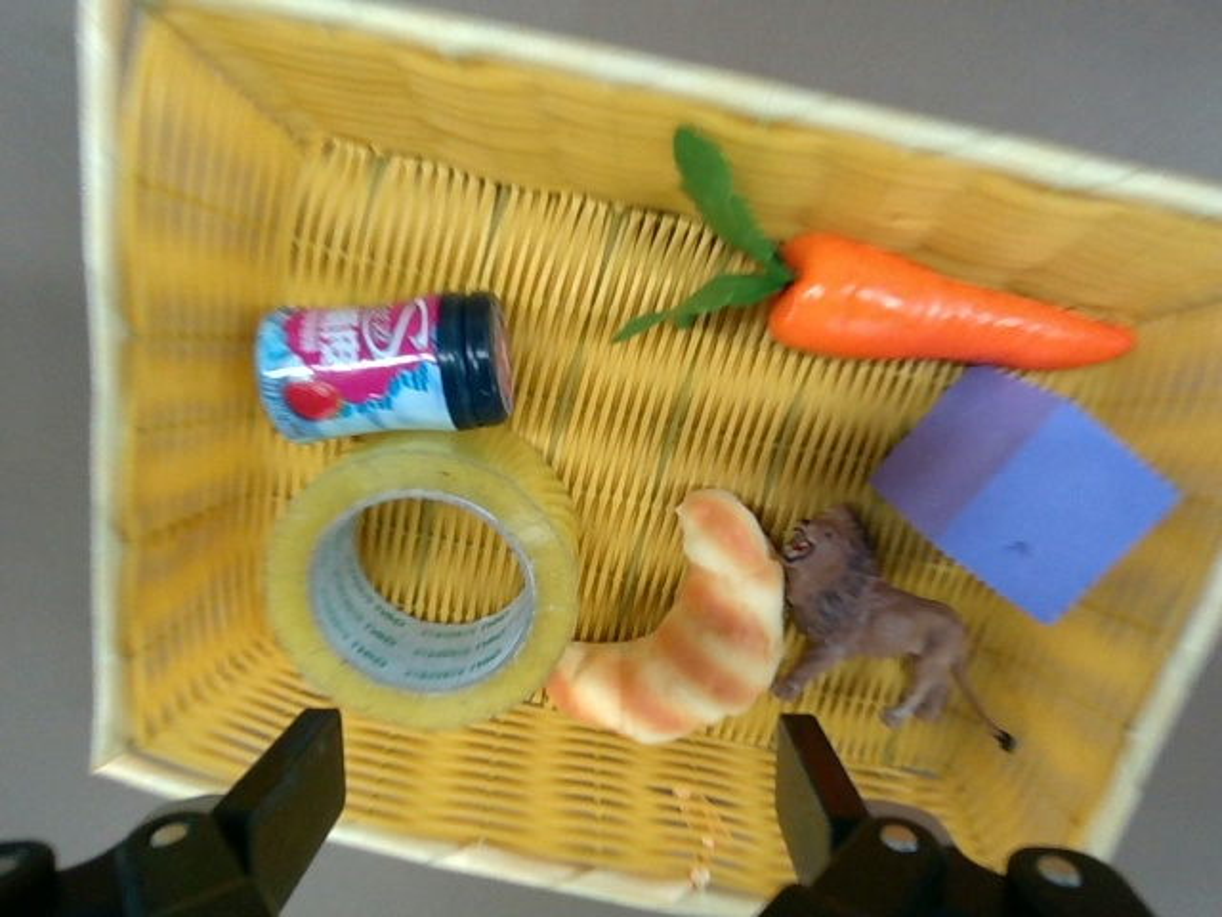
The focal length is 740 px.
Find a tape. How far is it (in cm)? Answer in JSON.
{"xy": [405, 669], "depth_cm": 28.5}
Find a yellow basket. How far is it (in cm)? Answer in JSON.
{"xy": [316, 153], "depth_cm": 26.4}
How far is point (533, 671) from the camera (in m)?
0.275
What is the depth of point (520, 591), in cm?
31.1
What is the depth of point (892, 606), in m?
0.292
